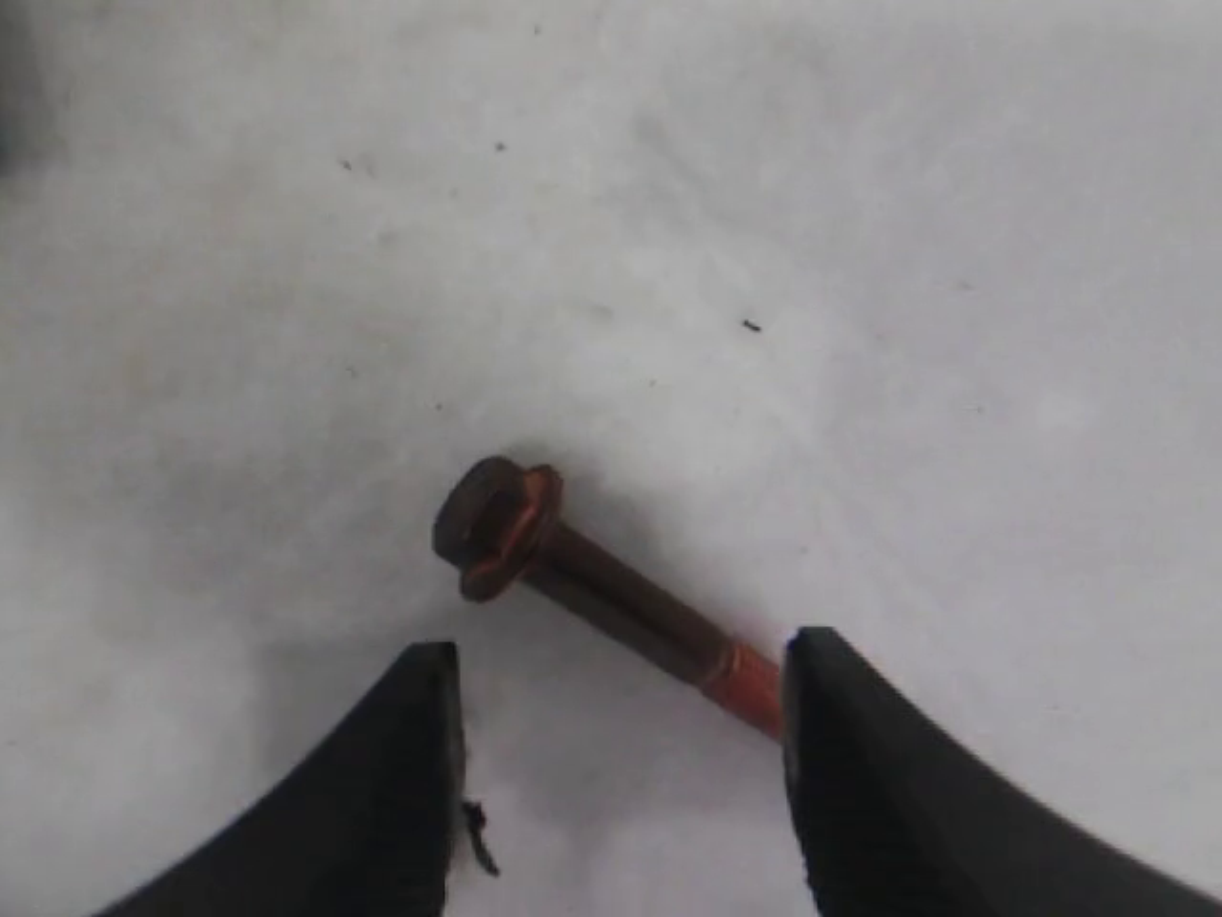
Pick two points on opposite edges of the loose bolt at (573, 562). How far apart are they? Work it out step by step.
Real span ≈ 5.7 cm
Endpoints: (444, 504), (750, 642)
Apparent span = √((750 − 444)² + (642 − 504)²) = 336 px
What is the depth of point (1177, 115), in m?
0.148
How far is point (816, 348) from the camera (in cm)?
15.0
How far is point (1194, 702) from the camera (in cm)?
17.9
